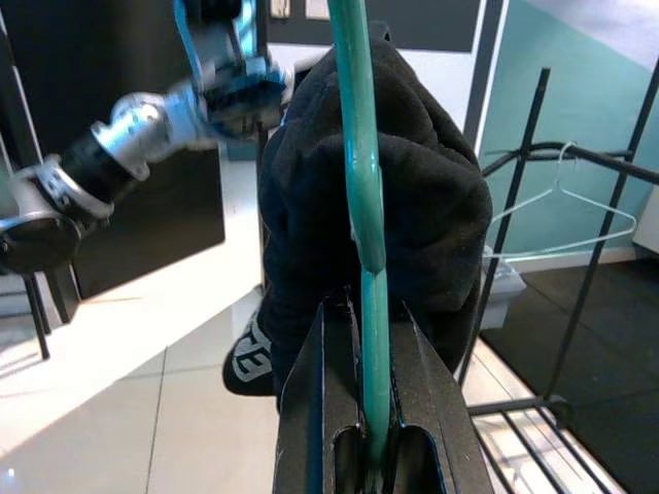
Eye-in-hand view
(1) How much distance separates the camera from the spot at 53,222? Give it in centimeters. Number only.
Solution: 34.5
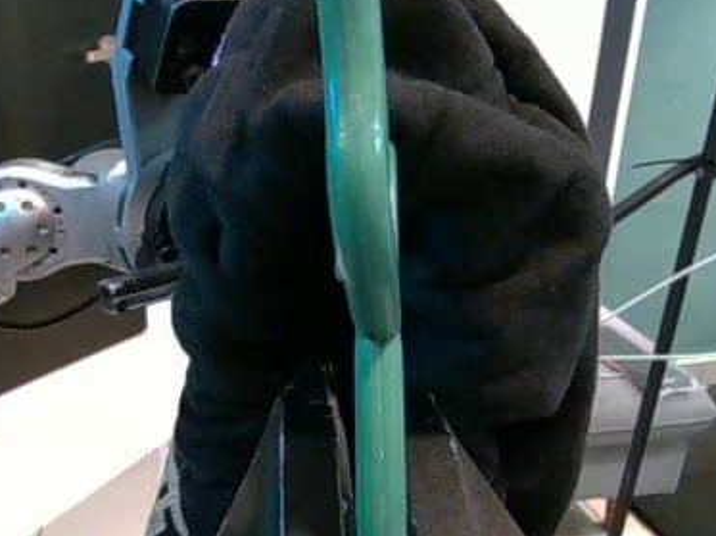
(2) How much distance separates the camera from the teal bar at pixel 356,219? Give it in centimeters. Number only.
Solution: 7.4
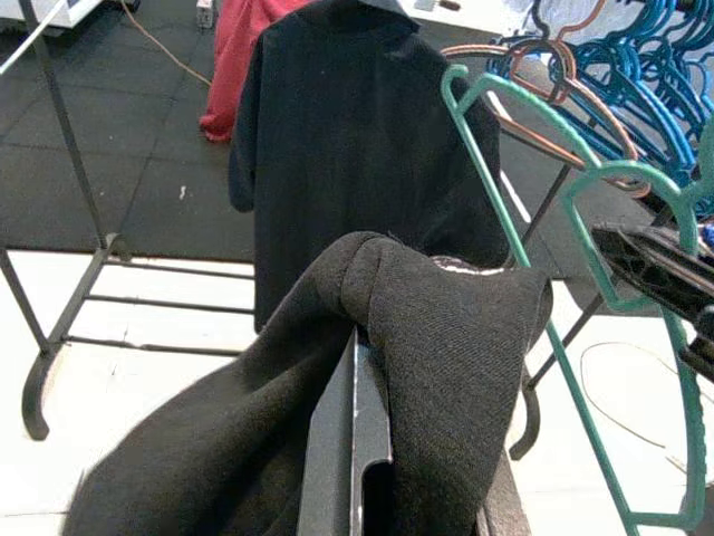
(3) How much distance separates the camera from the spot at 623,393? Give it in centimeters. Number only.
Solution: 122.6
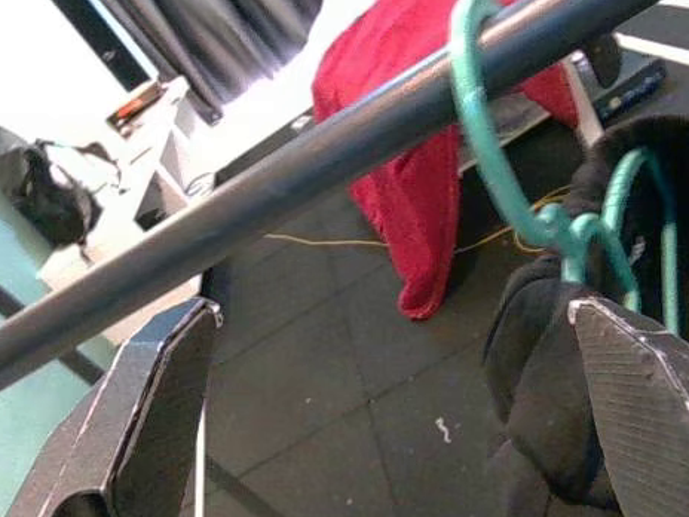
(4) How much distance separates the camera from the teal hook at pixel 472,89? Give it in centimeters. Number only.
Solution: 13.8
